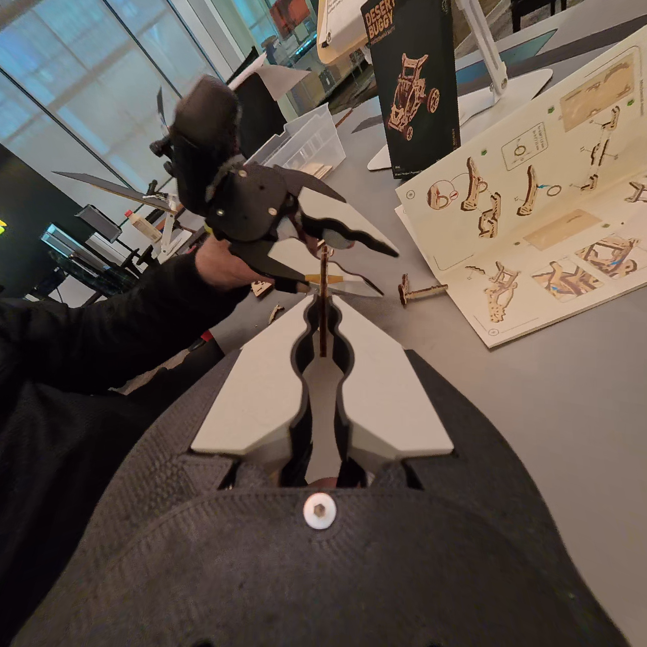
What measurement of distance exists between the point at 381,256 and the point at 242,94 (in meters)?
0.683

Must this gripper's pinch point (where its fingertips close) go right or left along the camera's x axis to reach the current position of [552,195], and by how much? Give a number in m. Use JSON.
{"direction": "right", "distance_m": 0.177}

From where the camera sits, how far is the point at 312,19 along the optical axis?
162.03 inches

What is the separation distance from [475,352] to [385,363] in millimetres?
134

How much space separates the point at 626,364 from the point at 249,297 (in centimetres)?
42.0

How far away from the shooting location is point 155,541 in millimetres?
45

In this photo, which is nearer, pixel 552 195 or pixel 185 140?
pixel 185 140

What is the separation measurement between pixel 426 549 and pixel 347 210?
0.773ft

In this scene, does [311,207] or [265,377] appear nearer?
[265,377]

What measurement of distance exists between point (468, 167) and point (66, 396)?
16.26 inches

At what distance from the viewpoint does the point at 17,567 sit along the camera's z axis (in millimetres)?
167

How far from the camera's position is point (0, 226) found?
8.412ft

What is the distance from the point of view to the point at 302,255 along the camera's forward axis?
22.6 cm

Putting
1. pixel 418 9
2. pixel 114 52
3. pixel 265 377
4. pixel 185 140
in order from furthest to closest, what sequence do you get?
pixel 114 52
pixel 418 9
pixel 185 140
pixel 265 377

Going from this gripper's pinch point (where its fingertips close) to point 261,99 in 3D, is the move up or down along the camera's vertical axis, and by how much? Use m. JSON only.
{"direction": "up", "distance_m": 0.573}

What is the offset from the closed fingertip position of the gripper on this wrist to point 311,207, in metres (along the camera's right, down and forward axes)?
(-0.011, -0.086, 0.082)

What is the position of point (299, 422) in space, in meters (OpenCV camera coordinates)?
(-0.006, 0.026, 0.071)

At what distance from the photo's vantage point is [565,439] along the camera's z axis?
5.48 inches

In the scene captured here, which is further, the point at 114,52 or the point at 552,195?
the point at 114,52

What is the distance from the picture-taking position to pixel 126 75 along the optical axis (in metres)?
3.720

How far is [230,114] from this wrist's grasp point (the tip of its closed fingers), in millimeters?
116

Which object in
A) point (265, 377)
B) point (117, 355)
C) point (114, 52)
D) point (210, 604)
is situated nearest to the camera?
point (210, 604)

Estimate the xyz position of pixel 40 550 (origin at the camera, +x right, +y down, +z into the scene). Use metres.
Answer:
(-0.187, 0.150, 0.180)

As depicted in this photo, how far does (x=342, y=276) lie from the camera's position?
0.737 feet

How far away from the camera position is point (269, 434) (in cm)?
6.7

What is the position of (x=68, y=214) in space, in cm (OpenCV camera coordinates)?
(-264.0, -112.9, 281.2)

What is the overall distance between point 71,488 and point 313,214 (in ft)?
0.945
